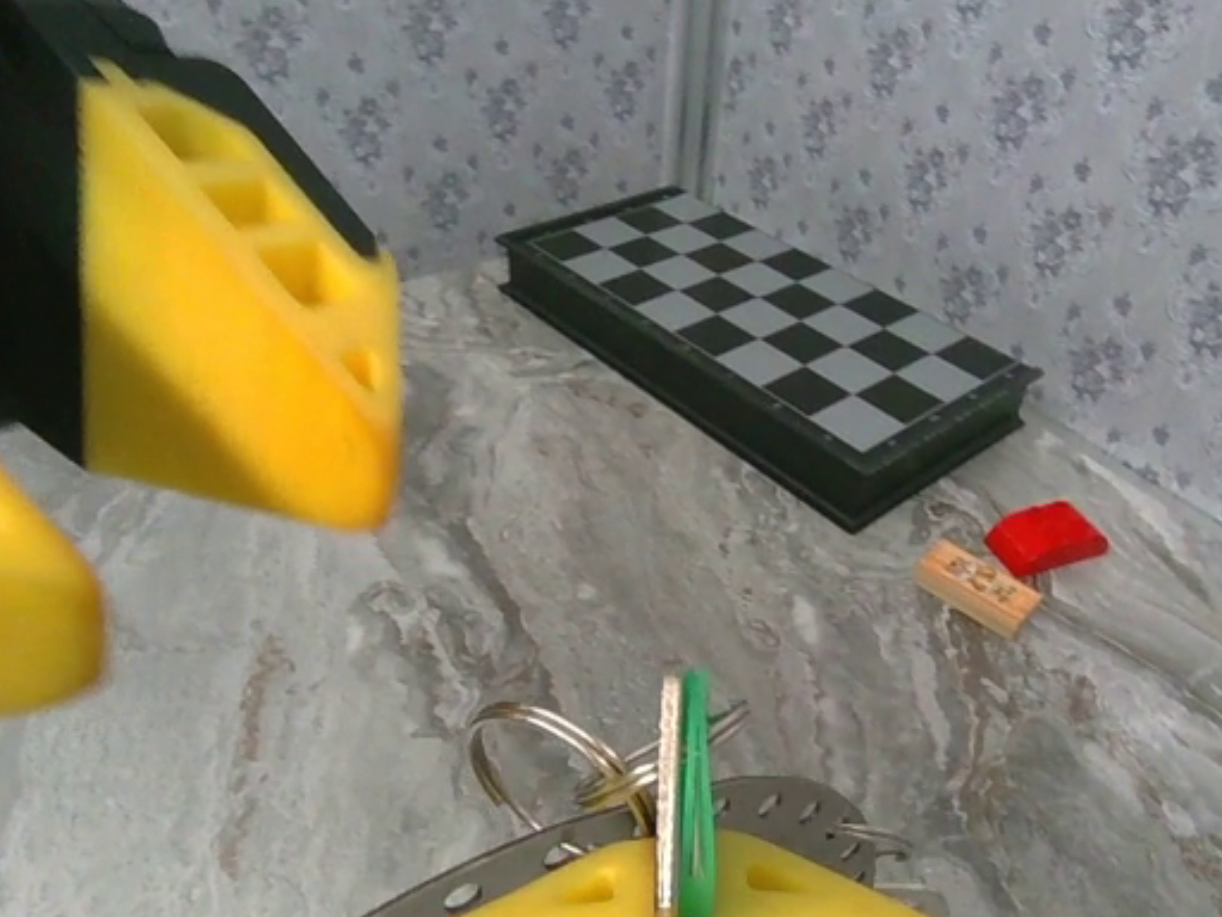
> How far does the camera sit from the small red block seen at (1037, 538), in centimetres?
50.8 centimetres or so.
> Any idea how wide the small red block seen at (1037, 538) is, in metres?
Best guess: 0.035 metres.
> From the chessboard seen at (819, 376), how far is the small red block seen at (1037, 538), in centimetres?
Best guess: 16.2 centimetres.
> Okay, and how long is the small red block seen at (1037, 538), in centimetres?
5.9 centimetres.
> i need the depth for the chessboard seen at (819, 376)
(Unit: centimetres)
It's about 57.5 centimetres away.
